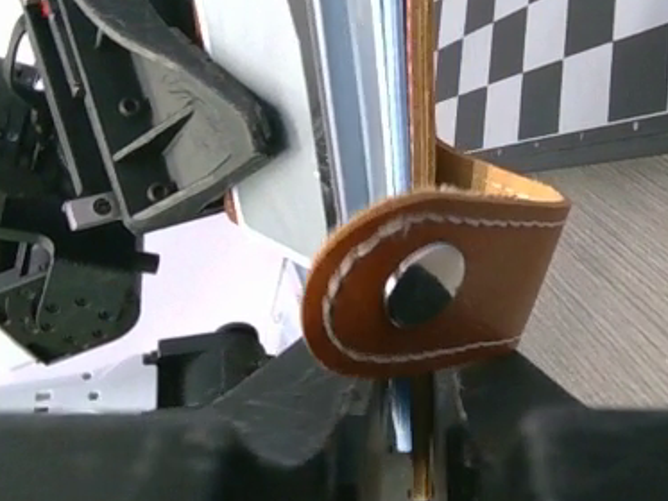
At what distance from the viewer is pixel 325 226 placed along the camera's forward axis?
191 mm

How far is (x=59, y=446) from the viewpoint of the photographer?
0.04 meters

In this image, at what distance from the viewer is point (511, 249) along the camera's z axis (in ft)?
0.29

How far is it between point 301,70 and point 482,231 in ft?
0.33

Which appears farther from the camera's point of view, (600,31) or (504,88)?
(504,88)

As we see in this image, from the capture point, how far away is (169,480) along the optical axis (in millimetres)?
37

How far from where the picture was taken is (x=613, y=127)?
0.997ft

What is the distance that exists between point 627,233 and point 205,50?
195mm

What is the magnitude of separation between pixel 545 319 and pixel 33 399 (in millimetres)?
307

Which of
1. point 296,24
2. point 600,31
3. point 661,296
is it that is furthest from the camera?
point 600,31

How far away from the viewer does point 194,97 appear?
22.2 cm

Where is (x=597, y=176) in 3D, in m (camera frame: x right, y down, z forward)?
(0.121, -0.034, 0.344)

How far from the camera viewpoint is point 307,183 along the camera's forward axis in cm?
19.1

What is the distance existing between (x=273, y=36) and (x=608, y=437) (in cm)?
16.3

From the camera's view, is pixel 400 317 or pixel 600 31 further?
pixel 600 31

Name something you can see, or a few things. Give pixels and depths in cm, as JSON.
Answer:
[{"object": "strap", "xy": [436, 281], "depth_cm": 8.6}, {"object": "credit cards", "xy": [357, 16], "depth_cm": 15.3}]

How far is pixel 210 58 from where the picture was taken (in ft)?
0.72

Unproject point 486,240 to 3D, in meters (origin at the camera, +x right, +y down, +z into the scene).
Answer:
(0.017, -0.001, 0.086)
